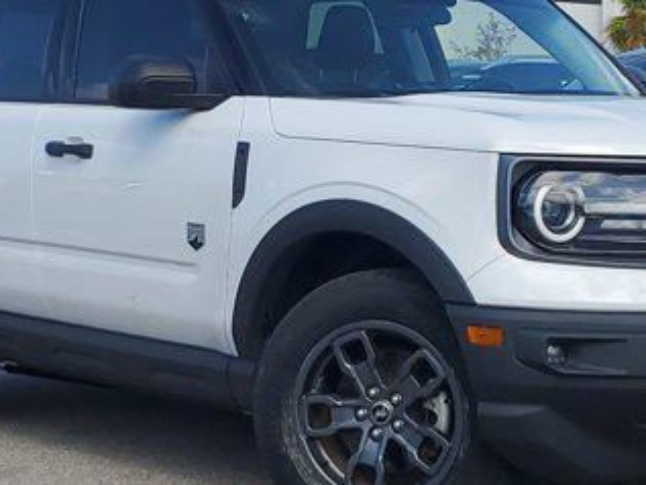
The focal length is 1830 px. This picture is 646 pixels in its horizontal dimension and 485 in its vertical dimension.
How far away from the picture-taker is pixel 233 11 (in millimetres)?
6037

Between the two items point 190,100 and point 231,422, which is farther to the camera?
point 231,422

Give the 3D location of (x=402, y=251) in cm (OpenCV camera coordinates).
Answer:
(22, 3, 512)

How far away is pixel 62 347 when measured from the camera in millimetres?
6482

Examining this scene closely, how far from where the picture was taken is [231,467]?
659 centimetres

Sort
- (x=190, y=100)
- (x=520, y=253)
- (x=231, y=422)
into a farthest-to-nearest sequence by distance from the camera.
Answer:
1. (x=231, y=422)
2. (x=190, y=100)
3. (x=520, y=253)

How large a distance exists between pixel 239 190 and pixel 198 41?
66 cm

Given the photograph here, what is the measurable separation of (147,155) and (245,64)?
48cm

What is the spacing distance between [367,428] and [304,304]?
42 centimetres

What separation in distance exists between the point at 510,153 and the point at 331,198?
678 mm

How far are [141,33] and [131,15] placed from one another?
0.36ft

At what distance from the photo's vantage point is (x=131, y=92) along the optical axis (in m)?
5.77

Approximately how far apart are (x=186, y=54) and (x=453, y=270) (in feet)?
5.18

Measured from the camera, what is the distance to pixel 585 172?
4.88m

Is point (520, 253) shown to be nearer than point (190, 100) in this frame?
Yes

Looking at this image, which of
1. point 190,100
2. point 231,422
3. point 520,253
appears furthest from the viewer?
point 231,422

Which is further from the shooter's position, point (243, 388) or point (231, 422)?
point (231, 422)

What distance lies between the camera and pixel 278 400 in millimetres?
5424

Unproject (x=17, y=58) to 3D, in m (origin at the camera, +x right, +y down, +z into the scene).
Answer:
(-1.16, -0.70, 6.95)

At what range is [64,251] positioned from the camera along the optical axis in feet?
21.2

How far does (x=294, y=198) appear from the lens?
5.50 metres

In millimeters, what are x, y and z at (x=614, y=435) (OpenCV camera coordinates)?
(788, 521, 4928)

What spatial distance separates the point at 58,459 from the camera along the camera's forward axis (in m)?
6.85
